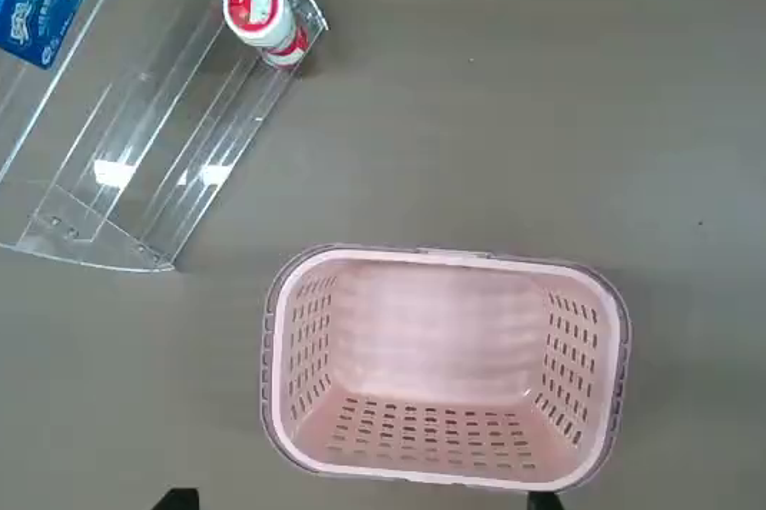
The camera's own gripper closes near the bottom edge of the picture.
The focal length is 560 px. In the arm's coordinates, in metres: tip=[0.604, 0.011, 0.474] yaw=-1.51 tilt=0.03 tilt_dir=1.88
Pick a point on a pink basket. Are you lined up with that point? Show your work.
Pink basket: at (437, 260)
Going straight down, the gripper lands at: (406, 308)
Offset right in the image ~ 0.030 m
Offset up in the image ~ 0.058 m
Image right, in the arm's axes = (cos(yaw), sin(yaw)) = (cos(-1.51), sin(-1.51)) = (0.061, -0.998)
Image up, in the arm's axes = (-sin(yaw), cos(yaw)) = (0.998, 0.061)
Move = offset right * image right + offset up * image up = 0.030 * (0.061, -0.998) + 0.058 * (0.998, 0.061) = (0.060, -0.026) m
New position = tip + move = (0.604, 0.011) + (0.060, -0.026) = (0.664, -0.015) m
Length of the move = sqrt(0.060**2 + (-0.026)**2) = 0.065 m
Lined up (within 0.02 m)? 0.065 >= 0.02, so no
